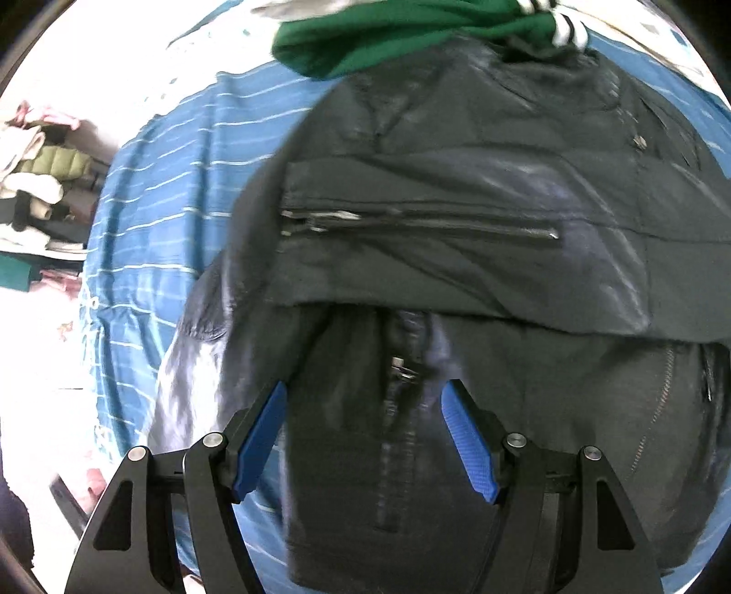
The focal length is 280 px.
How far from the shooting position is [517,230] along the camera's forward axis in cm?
15.9

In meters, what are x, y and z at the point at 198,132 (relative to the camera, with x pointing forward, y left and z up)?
(0.261, 0.205, 0.226)

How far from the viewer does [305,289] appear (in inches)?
6.59

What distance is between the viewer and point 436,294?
0.17 meters

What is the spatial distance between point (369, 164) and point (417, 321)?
11.1 cm

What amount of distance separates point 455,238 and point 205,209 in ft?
0.76

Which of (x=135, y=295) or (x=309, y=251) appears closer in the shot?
(x=309, y=251)

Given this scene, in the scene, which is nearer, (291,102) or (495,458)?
(495,458)

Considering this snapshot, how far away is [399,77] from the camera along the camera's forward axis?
0.19 m

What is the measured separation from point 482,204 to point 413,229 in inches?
1.97

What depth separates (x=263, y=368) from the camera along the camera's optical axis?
159 millimetres

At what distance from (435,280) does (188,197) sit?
0.26 m

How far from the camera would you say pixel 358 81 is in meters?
0.20

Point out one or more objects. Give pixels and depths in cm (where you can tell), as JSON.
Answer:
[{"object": "black jacket", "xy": [456, 205], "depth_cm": 16.5}, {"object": "green garment", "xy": [389, 36]}, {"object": "zip pocket", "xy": [411, 224], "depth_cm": 17.0}, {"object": "blue striped sheet", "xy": [150, 182], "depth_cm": 28.6}]

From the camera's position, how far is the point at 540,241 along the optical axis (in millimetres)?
154

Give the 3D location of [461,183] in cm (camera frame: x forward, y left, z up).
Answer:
(17.0, -6.8, 8.7)

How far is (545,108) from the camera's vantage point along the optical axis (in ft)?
0.49
